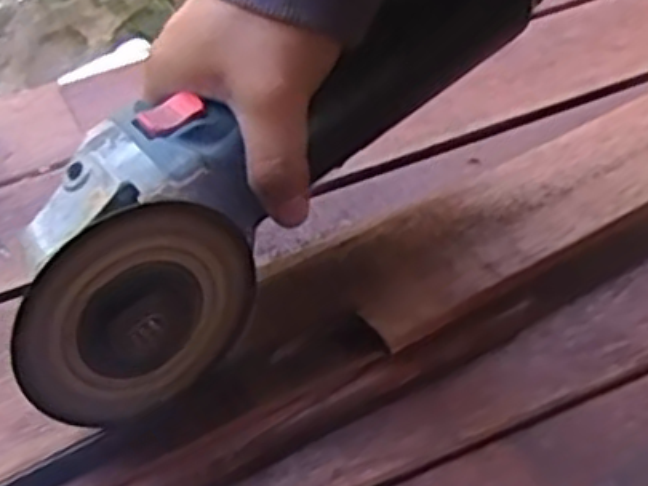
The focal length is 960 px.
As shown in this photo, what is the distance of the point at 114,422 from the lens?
393mm

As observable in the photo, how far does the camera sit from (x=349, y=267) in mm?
449

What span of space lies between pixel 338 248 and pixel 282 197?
7.8 centimetres

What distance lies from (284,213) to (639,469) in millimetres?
182

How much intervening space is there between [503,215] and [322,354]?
0.120 m

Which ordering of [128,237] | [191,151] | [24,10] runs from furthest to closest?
[24,10] > [191,151] > [128,237]

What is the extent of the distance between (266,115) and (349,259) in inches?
4.02

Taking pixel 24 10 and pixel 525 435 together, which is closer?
pixel 525 435

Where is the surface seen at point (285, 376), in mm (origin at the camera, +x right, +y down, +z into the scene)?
(-17, 59, 422)

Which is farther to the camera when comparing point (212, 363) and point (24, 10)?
point (24, 10)

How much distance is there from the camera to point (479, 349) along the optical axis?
458mm

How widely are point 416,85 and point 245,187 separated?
0.312 feet

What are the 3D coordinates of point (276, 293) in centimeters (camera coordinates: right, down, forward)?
(-2.2, 2.3, 43.1)

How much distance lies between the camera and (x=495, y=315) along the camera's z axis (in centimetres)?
45.6

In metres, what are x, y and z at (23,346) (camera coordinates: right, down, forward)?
(-0.112, 0.038, 0.351)

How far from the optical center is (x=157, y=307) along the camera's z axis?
36.6 cm

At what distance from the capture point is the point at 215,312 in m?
0.389

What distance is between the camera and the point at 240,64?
381 mm

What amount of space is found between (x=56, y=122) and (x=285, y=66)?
0.273 m

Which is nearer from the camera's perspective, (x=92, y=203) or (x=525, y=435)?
(x=92, y=203)

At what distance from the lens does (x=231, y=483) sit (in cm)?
40.9

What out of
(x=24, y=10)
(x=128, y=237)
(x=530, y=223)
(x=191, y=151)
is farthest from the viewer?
(x=24, y=10)

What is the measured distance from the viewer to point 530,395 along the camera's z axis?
44.0 cm
